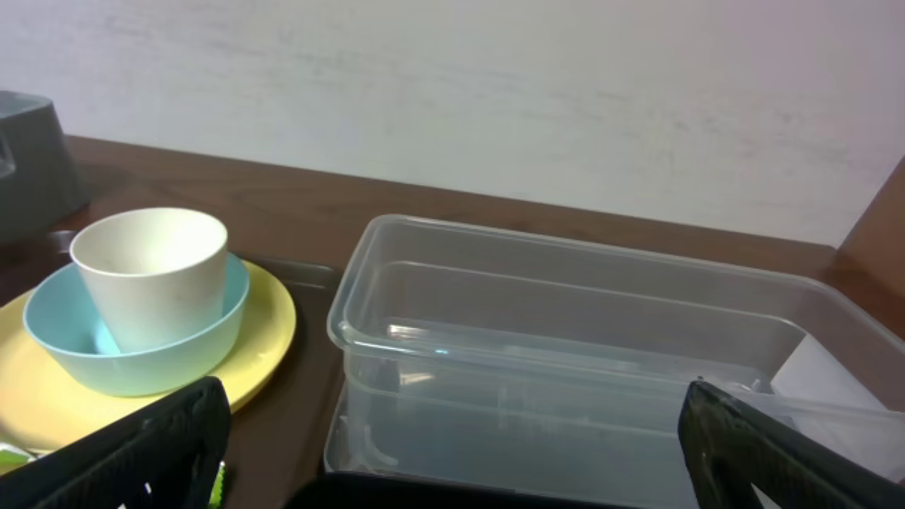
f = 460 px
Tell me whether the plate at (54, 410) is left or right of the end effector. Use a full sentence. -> Horizontally, the plate at (54, 410) is offset from the gripper to the left.
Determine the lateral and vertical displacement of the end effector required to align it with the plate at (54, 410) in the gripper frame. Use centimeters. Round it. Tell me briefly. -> Move 22 cm left and 11 cm down.
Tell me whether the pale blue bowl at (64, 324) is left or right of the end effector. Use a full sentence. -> Horizontally, the pale blue bowl at (64, 324) is offset from the gripper to the left.
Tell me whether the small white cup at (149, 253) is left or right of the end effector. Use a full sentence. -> Horizontally, the small white cup at (149, 253) is offset from the gripper to the left.
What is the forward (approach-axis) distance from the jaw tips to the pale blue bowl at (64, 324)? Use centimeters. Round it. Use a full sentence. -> The along-axis distance from the fingertips to the pale blue bowl at (64, 324) works out to 15 cm.
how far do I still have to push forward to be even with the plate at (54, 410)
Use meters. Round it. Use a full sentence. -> For the fingertips to be even with the plate at (54, 410), the arm must advance 0.12 m.
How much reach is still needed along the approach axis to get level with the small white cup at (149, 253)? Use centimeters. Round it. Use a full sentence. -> Looking down the gripper's axis, the fingertips are behind the small white cup at (149, 253) by 18 cm.
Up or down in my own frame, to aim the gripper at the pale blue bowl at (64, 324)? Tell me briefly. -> The gripper should go down.
